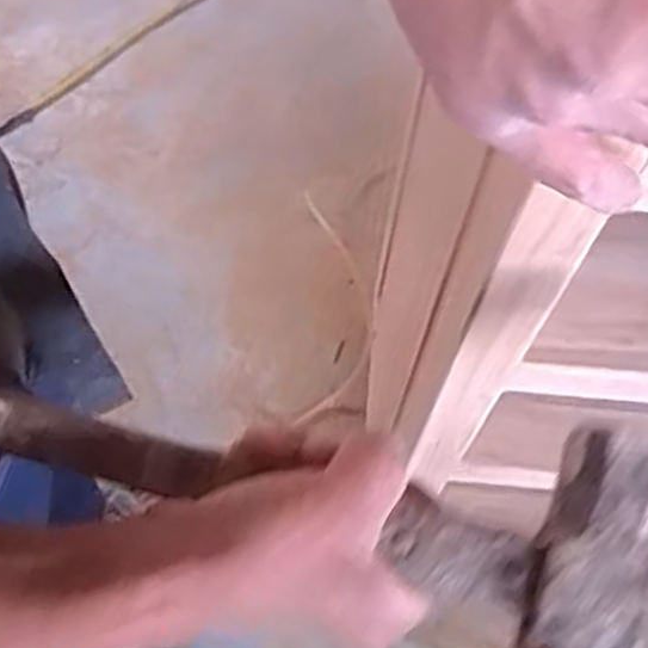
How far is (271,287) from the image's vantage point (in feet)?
4.752

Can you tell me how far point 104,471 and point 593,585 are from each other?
0.627ft

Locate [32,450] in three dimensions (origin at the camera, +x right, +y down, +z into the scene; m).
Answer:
(-0.117, 0.051, 0.361)

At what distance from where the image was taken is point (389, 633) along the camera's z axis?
340 millimetres

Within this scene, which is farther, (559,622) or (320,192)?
(320,192)

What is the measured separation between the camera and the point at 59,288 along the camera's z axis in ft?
1.558

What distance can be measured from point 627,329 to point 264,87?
118.6 cm

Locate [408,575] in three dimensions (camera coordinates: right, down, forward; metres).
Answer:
(0.032, 0.096, 0.348)

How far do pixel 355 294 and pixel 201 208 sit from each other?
28.3cm

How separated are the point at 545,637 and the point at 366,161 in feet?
4.128

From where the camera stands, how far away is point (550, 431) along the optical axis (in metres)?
0.715

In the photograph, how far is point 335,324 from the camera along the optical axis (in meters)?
1.431

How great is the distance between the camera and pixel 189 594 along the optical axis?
311mm

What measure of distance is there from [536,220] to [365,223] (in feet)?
3.646

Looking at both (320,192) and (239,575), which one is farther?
(320,192)

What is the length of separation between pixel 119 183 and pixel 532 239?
1202 millimetres

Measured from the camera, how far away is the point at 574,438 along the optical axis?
1.217ft

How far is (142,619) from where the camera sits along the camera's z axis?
0.310 metres

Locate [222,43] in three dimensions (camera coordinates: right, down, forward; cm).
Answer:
(-17.9, -47.3, 166.4)

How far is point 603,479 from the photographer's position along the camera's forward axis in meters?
0.350
